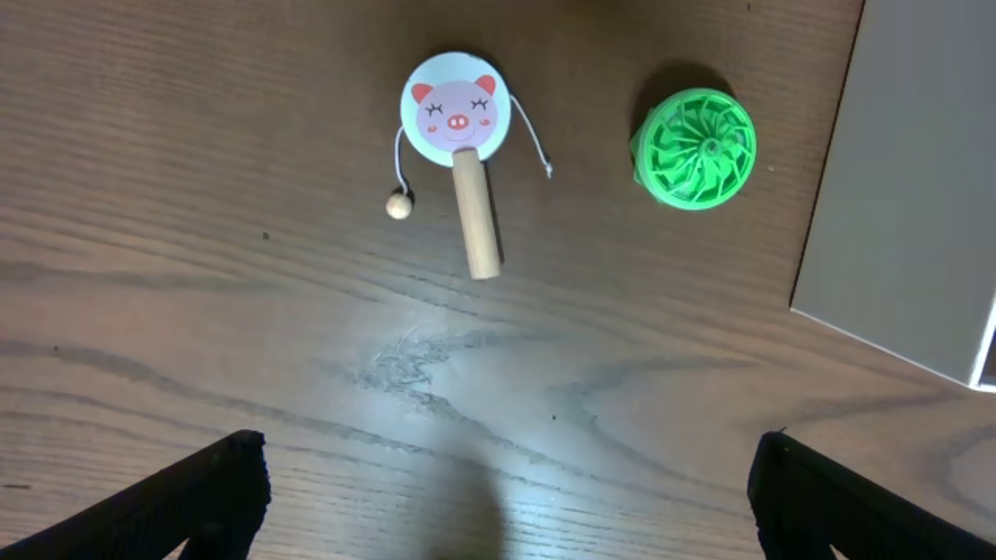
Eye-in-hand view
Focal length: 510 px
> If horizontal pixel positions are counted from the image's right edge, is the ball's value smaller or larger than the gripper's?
Larger.
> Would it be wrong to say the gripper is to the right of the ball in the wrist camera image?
No.
